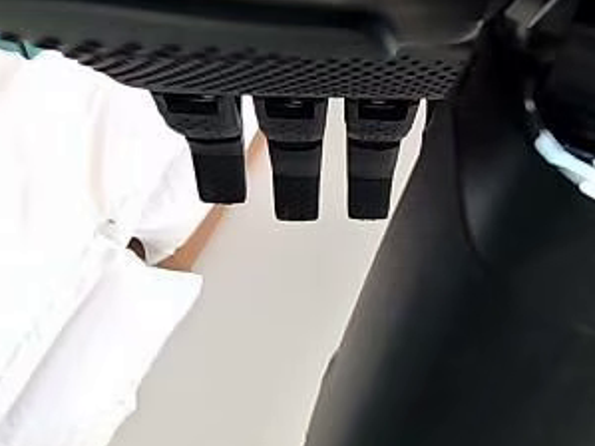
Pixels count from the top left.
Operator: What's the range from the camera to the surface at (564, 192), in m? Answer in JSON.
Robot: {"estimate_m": 0.065}
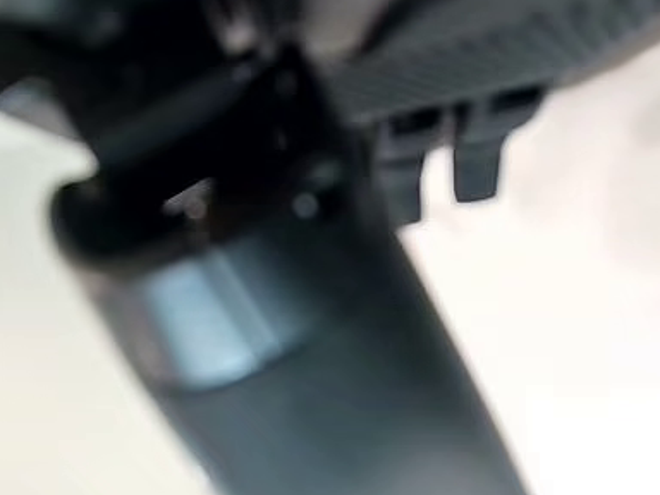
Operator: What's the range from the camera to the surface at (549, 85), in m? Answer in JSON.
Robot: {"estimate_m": 0.102}
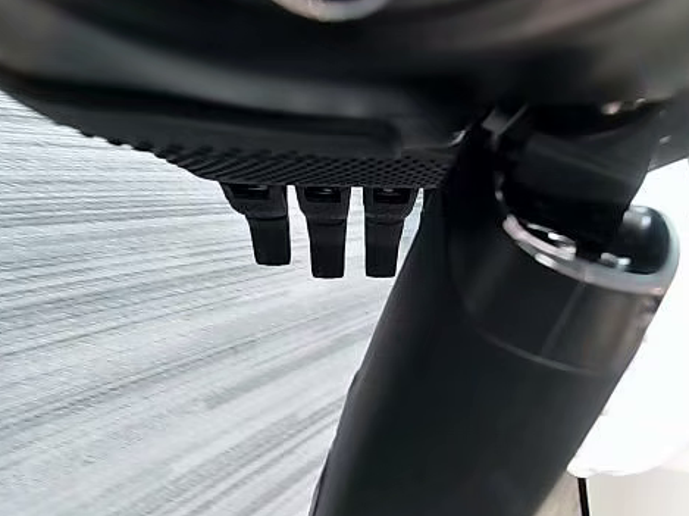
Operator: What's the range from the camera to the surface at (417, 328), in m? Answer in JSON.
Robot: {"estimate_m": 0.060}
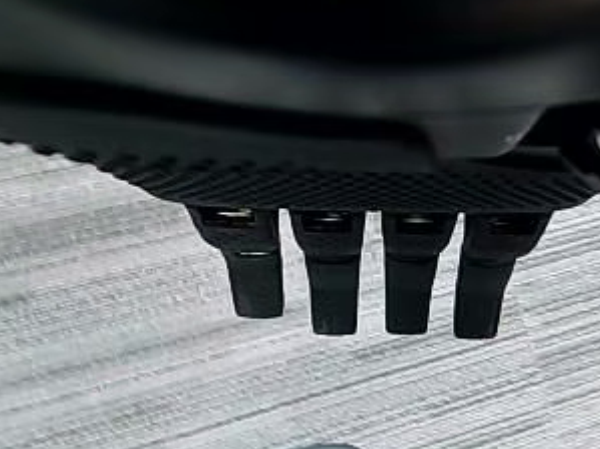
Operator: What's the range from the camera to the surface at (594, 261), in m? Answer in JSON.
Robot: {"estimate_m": 0.574}
